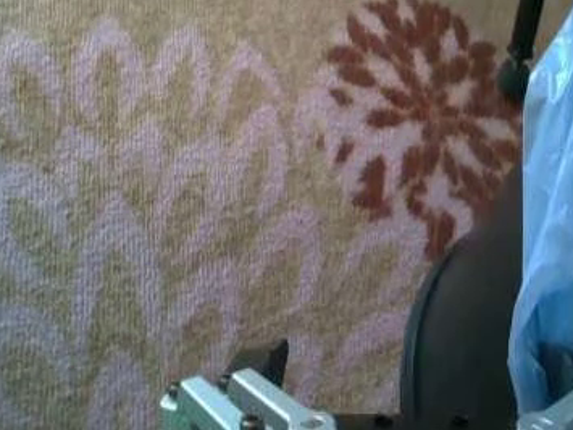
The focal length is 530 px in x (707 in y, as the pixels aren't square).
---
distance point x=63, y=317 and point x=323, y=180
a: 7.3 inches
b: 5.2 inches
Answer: a
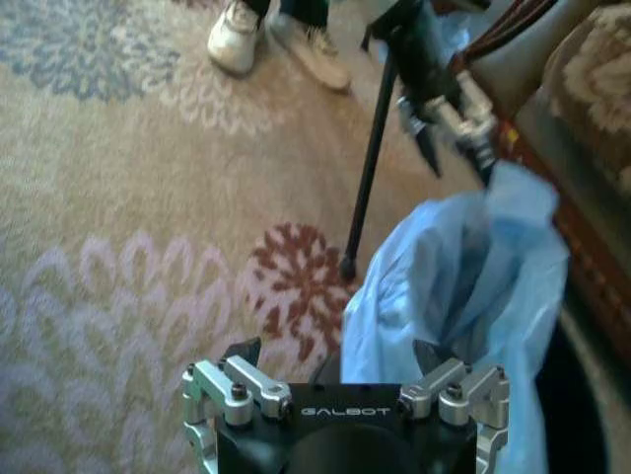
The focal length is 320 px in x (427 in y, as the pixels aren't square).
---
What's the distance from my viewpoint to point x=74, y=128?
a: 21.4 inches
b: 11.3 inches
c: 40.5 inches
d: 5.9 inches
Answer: a
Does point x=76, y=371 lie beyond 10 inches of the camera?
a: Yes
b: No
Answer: a
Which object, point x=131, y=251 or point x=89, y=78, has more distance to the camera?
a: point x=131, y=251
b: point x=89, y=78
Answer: b
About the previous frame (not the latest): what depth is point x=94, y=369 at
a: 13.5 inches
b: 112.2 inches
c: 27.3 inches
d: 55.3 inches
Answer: a
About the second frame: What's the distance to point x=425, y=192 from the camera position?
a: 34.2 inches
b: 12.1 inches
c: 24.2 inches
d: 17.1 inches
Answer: a
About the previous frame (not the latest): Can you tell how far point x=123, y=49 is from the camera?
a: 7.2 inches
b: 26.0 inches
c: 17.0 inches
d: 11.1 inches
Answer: c
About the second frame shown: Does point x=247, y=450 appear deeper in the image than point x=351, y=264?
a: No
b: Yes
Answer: a
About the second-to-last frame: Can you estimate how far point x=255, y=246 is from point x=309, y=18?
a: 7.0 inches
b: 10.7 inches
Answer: a
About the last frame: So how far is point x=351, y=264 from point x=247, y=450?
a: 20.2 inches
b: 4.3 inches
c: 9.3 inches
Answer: a
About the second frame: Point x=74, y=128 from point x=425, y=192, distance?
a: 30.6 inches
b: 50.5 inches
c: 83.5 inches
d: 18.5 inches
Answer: a
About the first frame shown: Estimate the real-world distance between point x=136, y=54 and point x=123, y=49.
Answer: 0.4 inches
